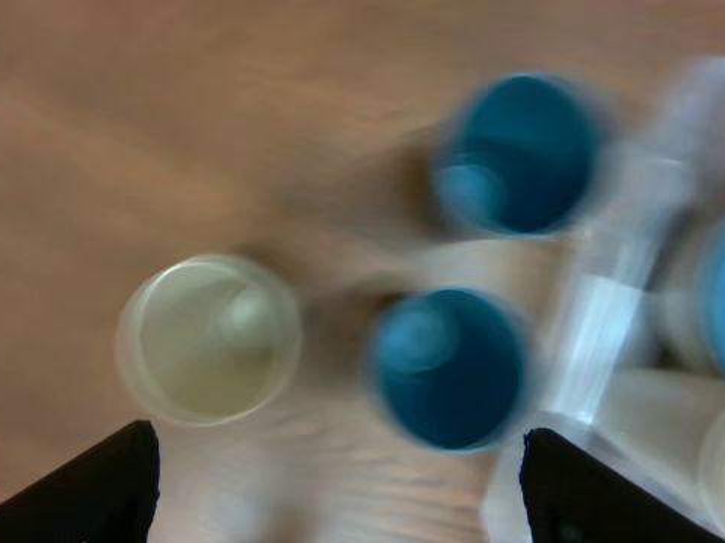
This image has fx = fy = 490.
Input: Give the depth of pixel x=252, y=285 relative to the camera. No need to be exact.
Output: 43 cm
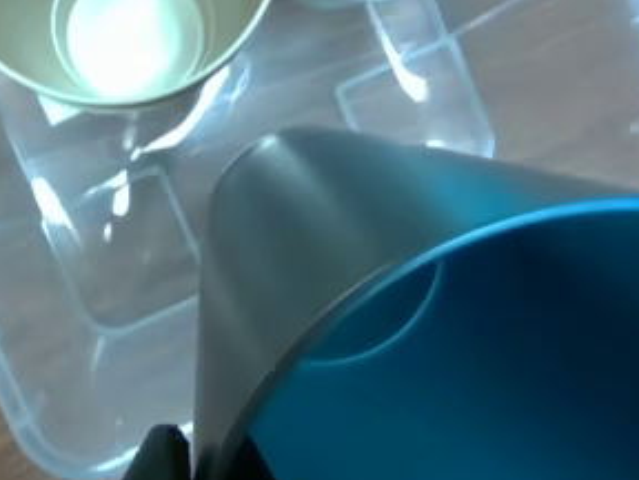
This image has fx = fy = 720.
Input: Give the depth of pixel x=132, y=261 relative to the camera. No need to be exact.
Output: 38 cm
